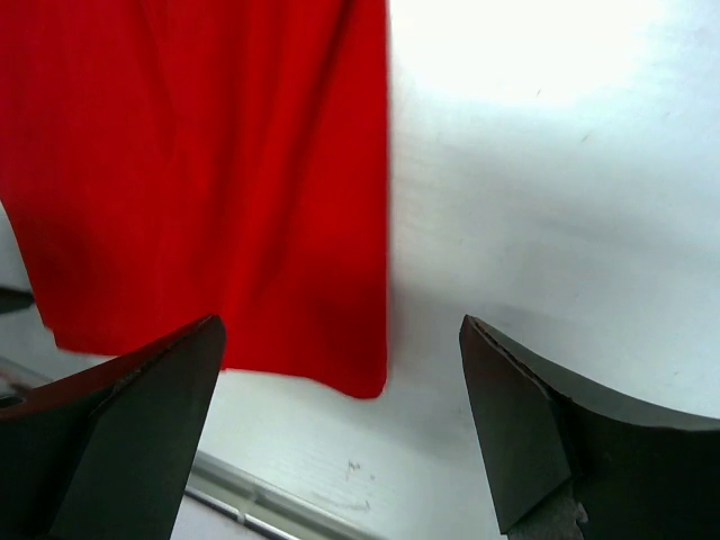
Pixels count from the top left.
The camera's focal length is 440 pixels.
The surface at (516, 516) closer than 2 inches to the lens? No.
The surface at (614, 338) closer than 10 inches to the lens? Yes.
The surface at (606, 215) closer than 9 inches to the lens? Yes.
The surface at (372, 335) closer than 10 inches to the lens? Yes.
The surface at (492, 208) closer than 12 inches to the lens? Yes.
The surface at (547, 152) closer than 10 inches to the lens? Yes.
